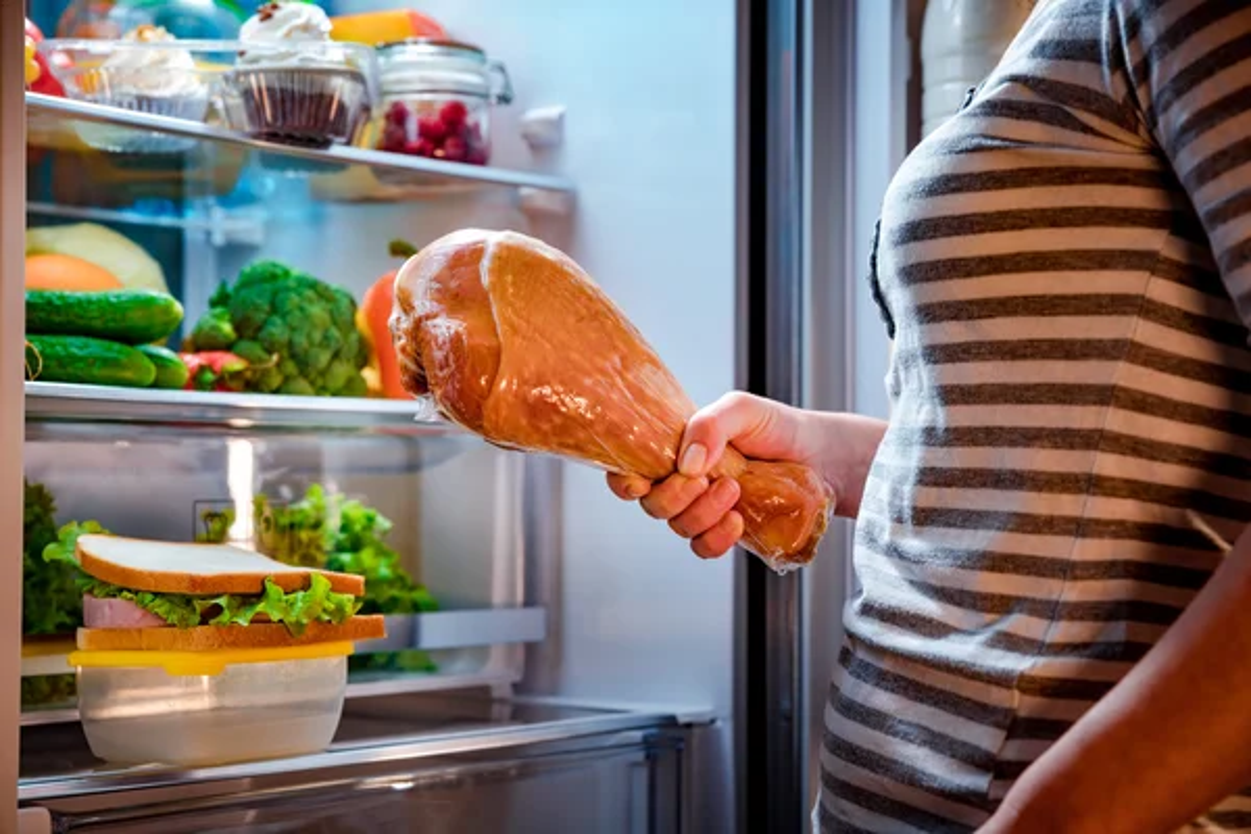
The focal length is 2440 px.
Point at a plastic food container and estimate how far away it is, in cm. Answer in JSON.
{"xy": [211, 703], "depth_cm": 135.7}
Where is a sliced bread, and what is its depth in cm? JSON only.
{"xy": [194, 568], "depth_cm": 137.1}
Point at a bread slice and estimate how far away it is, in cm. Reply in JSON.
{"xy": [226, 636], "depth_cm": 135.3}
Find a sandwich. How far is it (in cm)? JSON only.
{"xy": [207, 599], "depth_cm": 135.7}
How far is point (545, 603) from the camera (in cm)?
171.3
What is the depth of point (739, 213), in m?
1.581
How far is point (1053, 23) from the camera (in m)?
0.963
